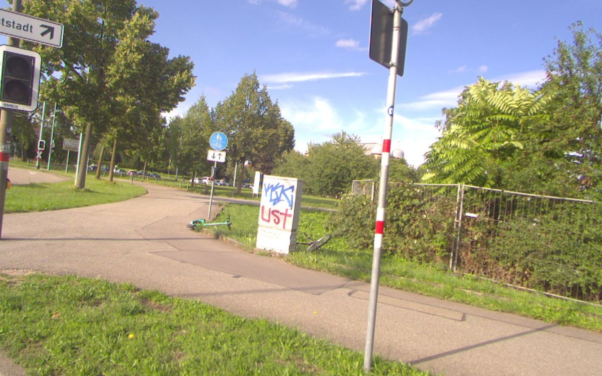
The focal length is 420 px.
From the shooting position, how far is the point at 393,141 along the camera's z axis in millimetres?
3407

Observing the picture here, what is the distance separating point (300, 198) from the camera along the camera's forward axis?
8.34 meters

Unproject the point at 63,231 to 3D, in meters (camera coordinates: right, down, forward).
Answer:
(-4.87, 0.86, 8.39)

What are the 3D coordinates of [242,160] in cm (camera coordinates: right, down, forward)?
(-444, -195, 3150)

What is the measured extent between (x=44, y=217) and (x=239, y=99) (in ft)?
66.4

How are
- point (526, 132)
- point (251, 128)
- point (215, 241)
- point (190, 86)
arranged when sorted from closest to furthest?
point (215, 241), point (526, 132), point (190, 86), point (251, 128)

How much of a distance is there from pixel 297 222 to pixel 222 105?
2515cm

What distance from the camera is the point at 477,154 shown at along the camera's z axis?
9.68 m

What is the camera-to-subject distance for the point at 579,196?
8.16 metres

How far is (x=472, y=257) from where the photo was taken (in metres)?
9.04

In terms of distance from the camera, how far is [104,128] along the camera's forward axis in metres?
20.7

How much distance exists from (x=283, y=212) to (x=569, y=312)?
191 inches

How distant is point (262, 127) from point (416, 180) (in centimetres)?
1978

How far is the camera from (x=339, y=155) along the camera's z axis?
6113cm

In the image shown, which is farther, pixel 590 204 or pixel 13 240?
pixel 590 204

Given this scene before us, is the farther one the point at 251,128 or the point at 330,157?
the point at 330,157

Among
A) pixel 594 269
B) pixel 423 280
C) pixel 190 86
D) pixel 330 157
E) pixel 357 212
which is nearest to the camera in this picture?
pixel 423 280

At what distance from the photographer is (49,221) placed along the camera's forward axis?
9400mm

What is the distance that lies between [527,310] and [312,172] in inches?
2212

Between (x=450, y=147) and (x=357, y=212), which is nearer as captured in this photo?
(x=450, y=147)

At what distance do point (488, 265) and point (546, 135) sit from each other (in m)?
2.95

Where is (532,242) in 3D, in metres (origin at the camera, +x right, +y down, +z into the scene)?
(4.49, 1.03, 8.38)

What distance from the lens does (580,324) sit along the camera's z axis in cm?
590
